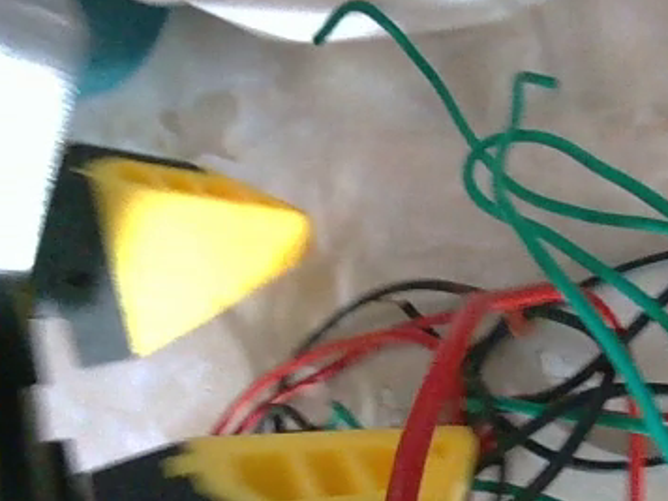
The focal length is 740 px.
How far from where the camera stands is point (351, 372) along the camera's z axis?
23.1 centimetres

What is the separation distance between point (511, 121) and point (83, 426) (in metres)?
0.201

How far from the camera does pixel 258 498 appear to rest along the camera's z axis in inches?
4.36

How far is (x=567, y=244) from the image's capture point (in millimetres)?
195

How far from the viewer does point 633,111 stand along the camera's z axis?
19.6cm

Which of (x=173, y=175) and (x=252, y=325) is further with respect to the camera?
(x=252, y=325)

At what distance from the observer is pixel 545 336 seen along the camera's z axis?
0.653 ft

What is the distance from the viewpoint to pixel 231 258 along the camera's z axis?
0.214m

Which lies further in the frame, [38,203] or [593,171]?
[593,171]

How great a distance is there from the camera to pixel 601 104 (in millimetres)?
201

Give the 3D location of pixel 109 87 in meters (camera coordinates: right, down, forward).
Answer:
(-0.089, -0.064, 0.304)

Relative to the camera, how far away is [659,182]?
189 mm

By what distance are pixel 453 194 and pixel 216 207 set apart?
0.229 feet

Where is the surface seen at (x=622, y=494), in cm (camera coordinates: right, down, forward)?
(7.4, 6.3, 18.1)

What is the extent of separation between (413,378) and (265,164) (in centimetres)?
9.4

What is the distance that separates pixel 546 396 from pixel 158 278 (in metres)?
0.111

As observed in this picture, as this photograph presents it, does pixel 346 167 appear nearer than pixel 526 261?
No
